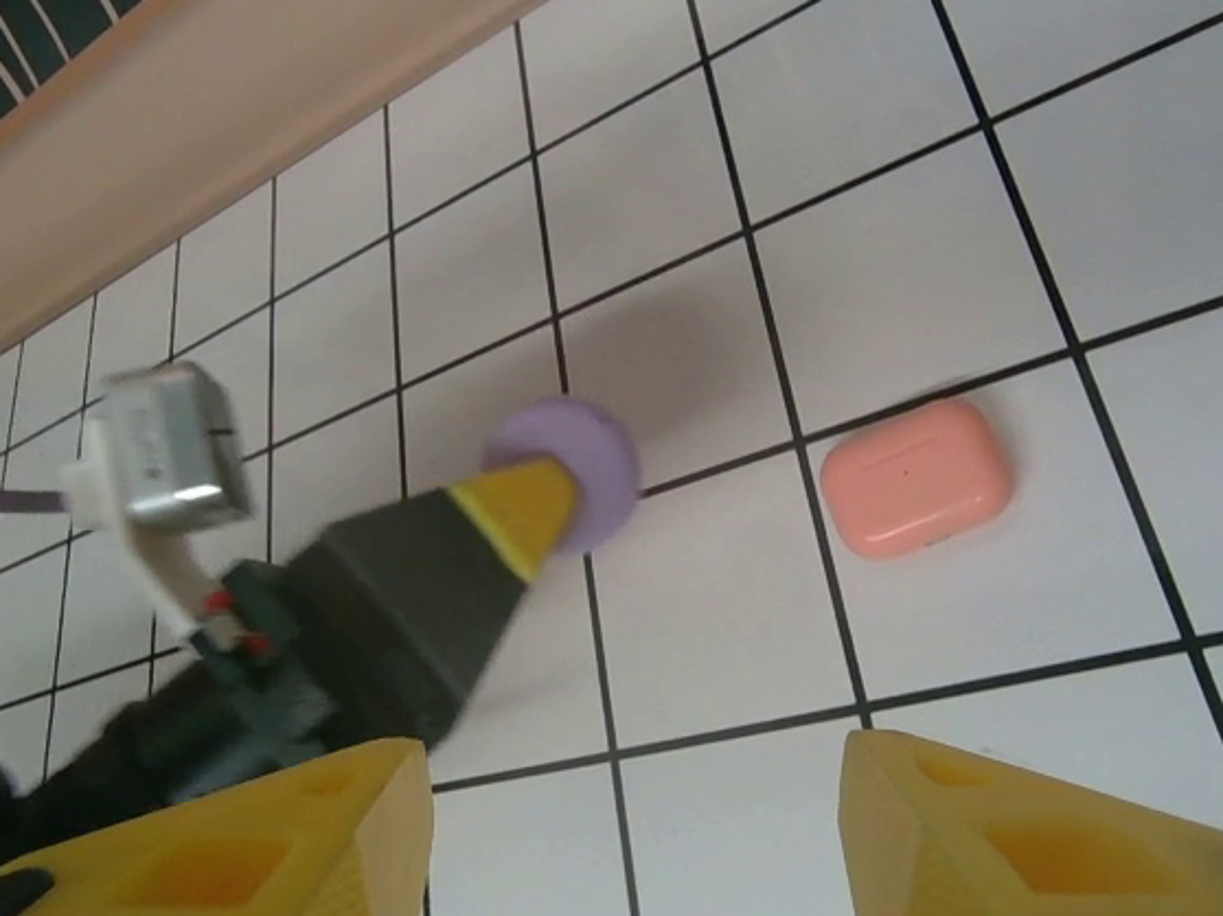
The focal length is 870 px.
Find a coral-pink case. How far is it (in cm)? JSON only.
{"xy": [917, 478], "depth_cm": 28.6}
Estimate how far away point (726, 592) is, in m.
0.331
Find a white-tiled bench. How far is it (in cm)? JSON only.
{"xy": [1143, 123], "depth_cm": 30.0}
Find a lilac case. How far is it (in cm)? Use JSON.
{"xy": [584, 452], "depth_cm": 26.4}
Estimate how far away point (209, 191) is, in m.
0.612
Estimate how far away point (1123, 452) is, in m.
0.275
